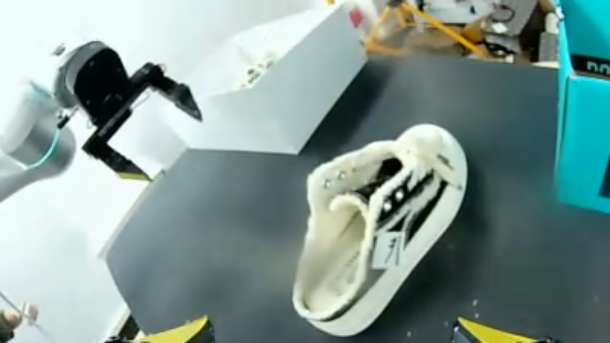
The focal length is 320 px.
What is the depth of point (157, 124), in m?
1.402
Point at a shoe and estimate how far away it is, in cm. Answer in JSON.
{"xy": [383, 200], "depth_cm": 26.7}
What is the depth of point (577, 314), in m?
0.216
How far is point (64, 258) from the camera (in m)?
1.182
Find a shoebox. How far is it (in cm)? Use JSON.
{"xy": [264, 90], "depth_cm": 43.9}
